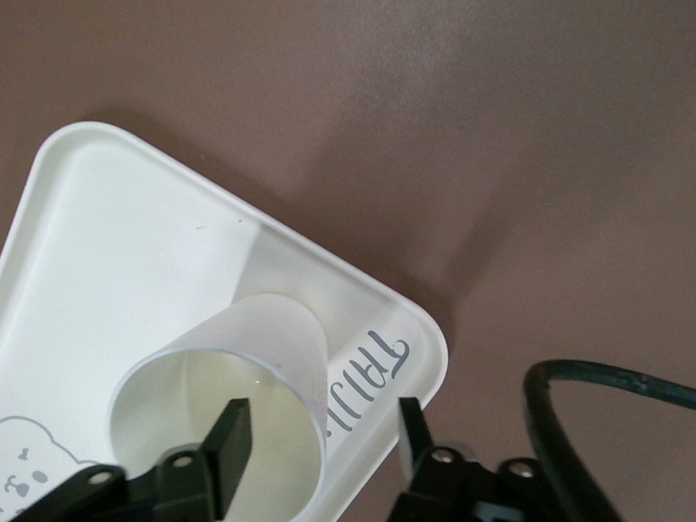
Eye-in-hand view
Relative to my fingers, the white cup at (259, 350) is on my left.
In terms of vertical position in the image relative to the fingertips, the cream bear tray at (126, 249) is further up.
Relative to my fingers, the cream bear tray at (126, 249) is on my left.
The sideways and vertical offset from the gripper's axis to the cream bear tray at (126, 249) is 10.2 centimeters left and 6.0 centimeters up.
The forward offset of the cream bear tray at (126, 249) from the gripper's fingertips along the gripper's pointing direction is 5.7 centimeters.
